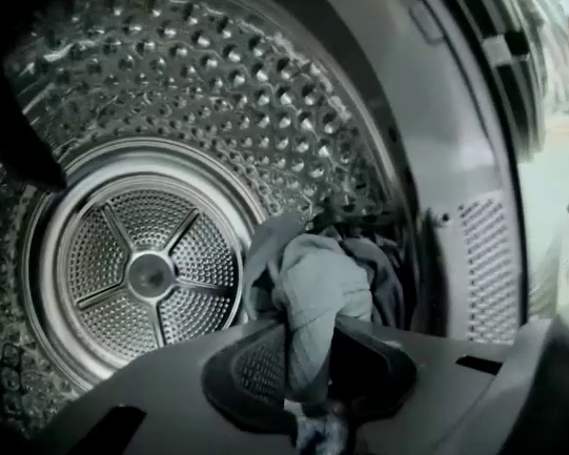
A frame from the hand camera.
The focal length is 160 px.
### How far away does the spot at pixel 185,173 sit from the point where this was shot? Answer in a sentence.
Looking through the camera, the spot at pixel 185,173 is about 32.1 centimeters away.

### What's the depth to the spot at pixel 227,272? Answer in a sentence.
The distance between the lens and the spot at pixel 227,272 is 36.0 centimeters.

### Depth reading at the spot at pixel 177,323? Answer in a sentence.
Seen from the camera, the spot at pixel 177,323 lies at a depth of 27.8 centimeters.

### depth of the spot at pixel 202,256
Answer in a sentence.
Seen from the camera, the spot at pixel 202,256 lies at a depth of 34.2 centimeters.

### Estimate the camera's range to the spot at pixel 171,223. Answer in a sentence.
From the viewpoint of this photo, the spot at pixel 171,223 is 32.3 centimeters away.

### Depth of the spot at pixel 171,156 from the viewer? Answer in a sentence.
The estimated depth of the spot at pixel 171,156 from the camera is 29.8 centimeters.

### depth from camera for the spot at pixel 176,151
Answer in a sentence.
The distance between the lens and the spot at pixel 176,151 is 29.9 centimeters.

